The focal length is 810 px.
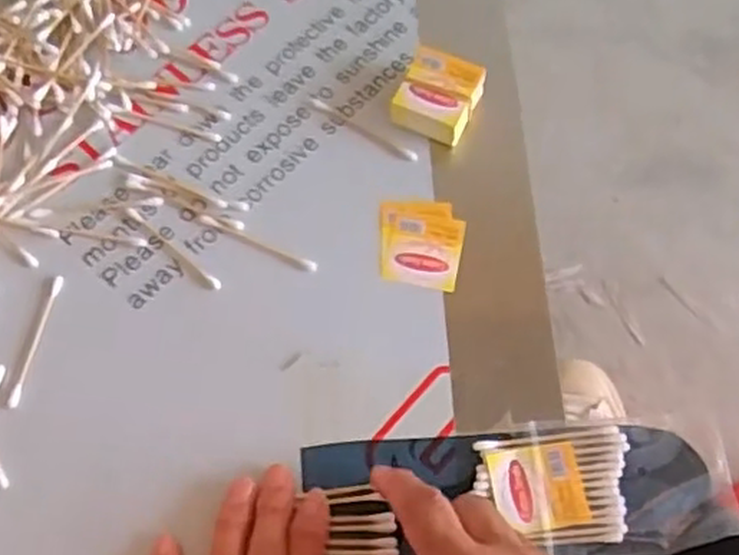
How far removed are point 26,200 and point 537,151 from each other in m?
0.64

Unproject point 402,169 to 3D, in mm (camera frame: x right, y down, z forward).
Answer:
(19, -61, 461)

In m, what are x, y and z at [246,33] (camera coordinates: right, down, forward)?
(-0.076, -0.151, 0.502)

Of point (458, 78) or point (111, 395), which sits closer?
point (111, 395)

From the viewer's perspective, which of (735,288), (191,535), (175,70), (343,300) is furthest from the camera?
(735,288)

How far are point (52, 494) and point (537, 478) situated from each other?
0.23 meters

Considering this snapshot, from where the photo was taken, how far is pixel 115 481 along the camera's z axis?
39.1 centimetres

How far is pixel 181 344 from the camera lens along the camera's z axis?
0.42 m

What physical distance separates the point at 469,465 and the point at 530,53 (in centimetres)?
69.0

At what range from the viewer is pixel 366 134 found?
47.1 centimetres

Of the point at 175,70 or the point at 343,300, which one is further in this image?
the point at 175,70

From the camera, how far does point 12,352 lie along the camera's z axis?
41.8 cm

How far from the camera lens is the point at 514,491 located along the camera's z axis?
15.17 inches

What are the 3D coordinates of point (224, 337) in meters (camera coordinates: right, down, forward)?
(-0.076, 0.032, 0.424)

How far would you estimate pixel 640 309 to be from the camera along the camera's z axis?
911mm

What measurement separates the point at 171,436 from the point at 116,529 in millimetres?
49

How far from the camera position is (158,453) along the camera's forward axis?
15.66 inches

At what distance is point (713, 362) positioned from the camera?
0.88m

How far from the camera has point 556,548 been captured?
1.235 feet

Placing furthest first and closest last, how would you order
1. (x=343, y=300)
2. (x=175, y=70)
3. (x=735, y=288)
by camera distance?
(x=735, y=288) > (x=175, y=70) > (x=343, y=300)

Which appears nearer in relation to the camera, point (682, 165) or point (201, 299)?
point (201, 299)

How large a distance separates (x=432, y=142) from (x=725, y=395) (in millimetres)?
564

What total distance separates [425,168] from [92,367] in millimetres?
210
